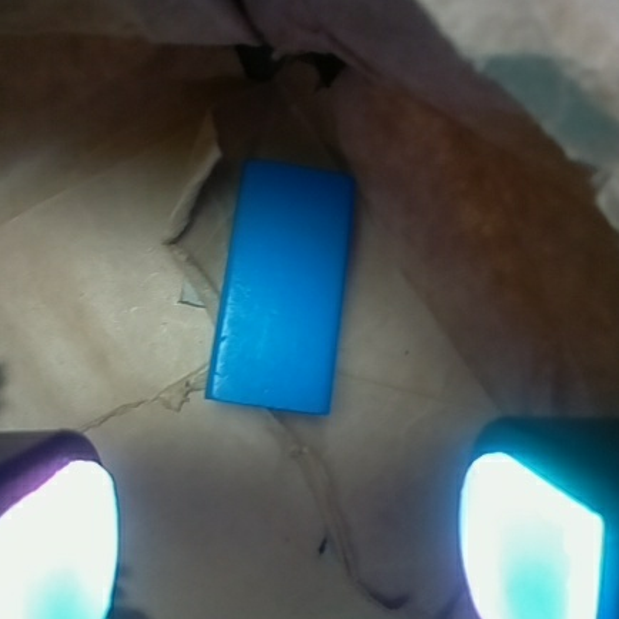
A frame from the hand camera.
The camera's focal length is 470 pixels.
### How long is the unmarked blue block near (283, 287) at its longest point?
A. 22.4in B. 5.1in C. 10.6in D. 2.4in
D.

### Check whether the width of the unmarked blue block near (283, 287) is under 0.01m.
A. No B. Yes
A.

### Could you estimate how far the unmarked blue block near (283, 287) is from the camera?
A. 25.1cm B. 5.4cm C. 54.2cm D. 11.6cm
D.

